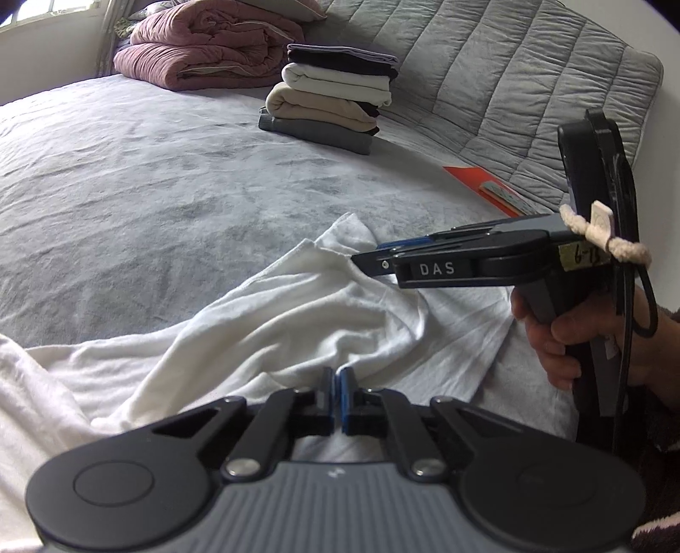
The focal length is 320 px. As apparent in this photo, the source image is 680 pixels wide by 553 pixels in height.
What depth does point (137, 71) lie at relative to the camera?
70.2 centimetres

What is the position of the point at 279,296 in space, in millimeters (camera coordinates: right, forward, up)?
(-32, 179, 2)

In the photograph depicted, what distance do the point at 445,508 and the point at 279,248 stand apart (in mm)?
214

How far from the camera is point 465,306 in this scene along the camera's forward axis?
0.250 metres

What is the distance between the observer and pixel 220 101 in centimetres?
59.8

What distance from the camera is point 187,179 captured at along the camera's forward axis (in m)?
0.286

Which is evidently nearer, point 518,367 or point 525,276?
point 525,276

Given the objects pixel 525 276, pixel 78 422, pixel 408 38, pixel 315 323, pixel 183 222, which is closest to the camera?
pixel 78 422

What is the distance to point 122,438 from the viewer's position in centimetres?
6.1

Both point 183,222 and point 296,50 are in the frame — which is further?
point 296,50

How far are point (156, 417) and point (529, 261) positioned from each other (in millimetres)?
177

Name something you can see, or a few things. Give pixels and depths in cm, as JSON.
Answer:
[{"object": "white shirt", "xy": [297, 315], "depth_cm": 17.2}, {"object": "bed", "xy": [148, 179], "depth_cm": 27.0}]

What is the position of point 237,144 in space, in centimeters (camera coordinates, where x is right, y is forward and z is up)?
(-13.6, 39.2, 21.6)

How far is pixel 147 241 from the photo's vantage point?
20.2cm

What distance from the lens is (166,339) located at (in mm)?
150

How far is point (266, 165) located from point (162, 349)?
28.7 cm

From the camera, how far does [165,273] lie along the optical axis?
18.7cm

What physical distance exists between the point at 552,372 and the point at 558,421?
0.179 ft
